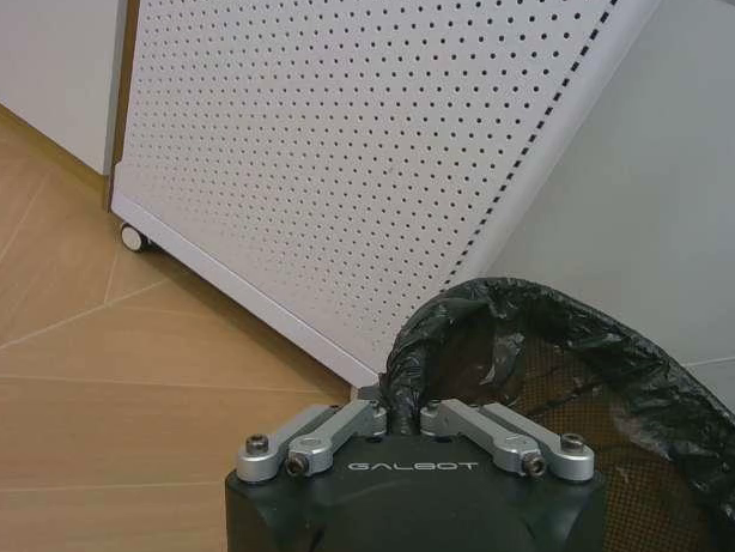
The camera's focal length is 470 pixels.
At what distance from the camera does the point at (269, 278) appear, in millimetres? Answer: 654 millimetres
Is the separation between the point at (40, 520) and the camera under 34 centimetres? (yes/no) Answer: no
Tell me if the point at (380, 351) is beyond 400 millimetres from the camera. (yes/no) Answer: yes
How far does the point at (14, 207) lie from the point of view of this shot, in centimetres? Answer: 76.1 centimetres
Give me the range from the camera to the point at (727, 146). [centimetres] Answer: 79.8 centimetres
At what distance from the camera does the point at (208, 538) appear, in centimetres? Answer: 47.8 centimetres
